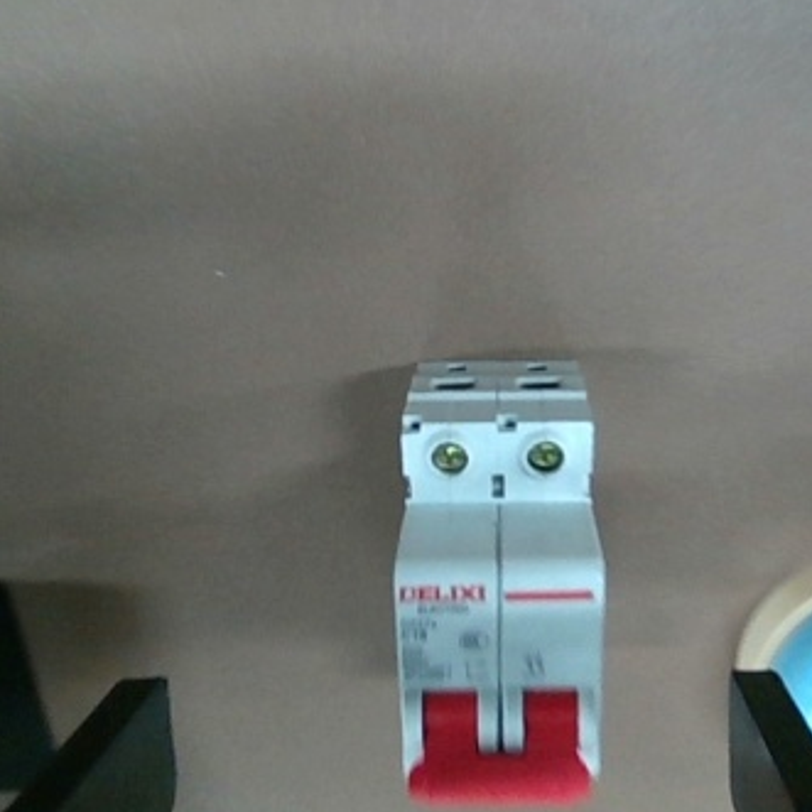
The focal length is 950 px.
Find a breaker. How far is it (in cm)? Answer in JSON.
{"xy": [501, 587], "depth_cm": 16.9}
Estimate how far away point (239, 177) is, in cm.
20.5
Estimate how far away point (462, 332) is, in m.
0.216
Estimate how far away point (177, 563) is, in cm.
23.5
